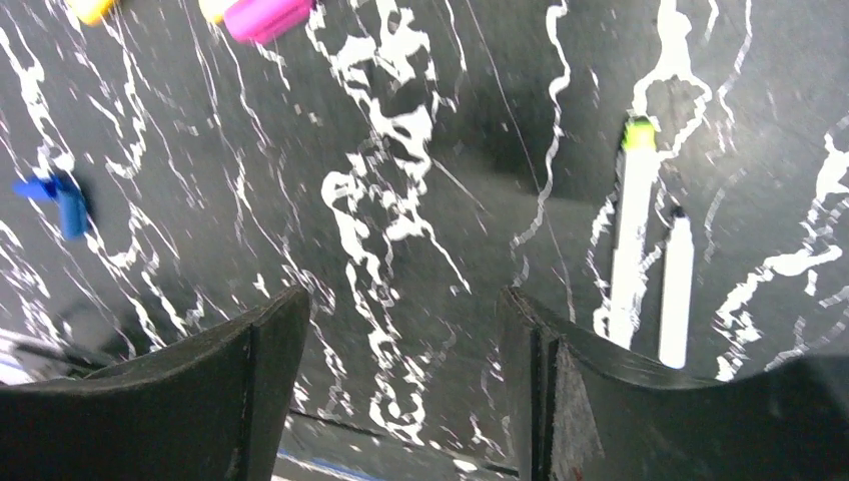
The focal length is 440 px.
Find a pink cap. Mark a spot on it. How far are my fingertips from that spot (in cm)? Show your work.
Where the fingertips would meet: pixel (400, 295), depth: about 14.9 cm
Pink cap: pixel (257, 19), depth: about 16.7 cm
Forward = object depth - fingertip depth = 16.7 - 14.9 = 1.8 cm
Right of the fingertips: about -5.7 cm
Down from the fingertips: about -10.5 cm
Total distance = sqrt(forward^2 + right^2 + down^2) = sqrt(1.8^2 + (-5.7)^2 + (-10.5)^2) = 12.1 cm
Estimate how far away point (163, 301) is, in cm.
31.8
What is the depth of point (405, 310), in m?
0.249
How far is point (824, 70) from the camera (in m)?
0.135
